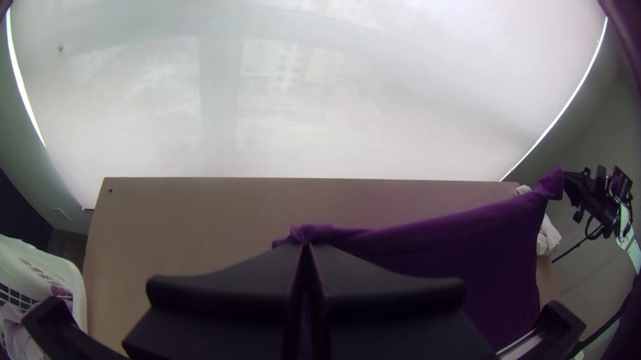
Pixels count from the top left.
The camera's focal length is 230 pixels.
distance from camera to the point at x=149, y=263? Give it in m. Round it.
0.23 m

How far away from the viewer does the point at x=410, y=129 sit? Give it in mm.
578 mm

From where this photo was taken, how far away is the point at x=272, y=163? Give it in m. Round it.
0.57 m

